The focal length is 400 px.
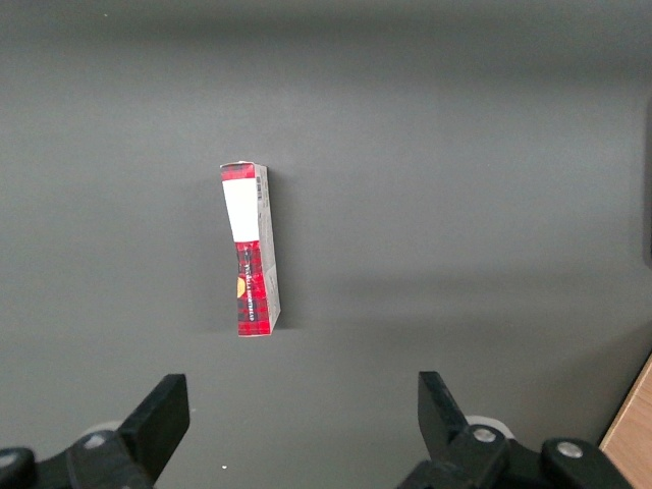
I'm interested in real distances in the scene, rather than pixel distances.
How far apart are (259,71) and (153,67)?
13.4 centimetres

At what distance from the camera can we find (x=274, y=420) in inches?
23.08

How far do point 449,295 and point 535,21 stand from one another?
1.194ft

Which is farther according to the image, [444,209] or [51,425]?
[51,425]

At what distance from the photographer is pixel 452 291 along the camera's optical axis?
0.55 meters

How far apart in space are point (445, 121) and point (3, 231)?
57.4 centimetres

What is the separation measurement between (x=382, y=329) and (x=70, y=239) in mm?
446

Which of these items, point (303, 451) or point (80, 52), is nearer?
point (80, 52)

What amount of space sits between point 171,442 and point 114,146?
1.609 ft

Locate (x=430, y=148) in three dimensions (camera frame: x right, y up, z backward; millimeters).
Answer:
(132, 132, -514)

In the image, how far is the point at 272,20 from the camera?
0.49m

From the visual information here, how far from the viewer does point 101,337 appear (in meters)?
0.56

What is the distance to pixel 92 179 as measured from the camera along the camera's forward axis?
1.705 ft

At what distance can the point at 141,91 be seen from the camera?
0.50 m

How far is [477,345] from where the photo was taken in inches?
22.25

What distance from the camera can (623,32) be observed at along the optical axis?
0.49 metres

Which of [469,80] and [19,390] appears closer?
[469,80]

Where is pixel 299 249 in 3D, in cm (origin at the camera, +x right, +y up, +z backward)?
(-4.1, 0.1, -53.8)

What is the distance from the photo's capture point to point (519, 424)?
60.1cm

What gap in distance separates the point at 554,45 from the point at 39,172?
0.69 metres

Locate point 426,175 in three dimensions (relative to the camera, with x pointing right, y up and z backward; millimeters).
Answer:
(128, 98, -520)
